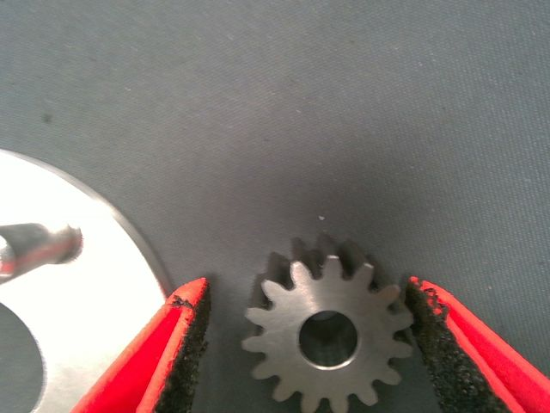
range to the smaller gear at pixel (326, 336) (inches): 3.8
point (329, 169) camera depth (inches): 4.0
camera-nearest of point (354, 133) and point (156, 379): point (156, 379)
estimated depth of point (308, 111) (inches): 3.9
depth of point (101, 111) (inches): 3.9
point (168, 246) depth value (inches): 4.1
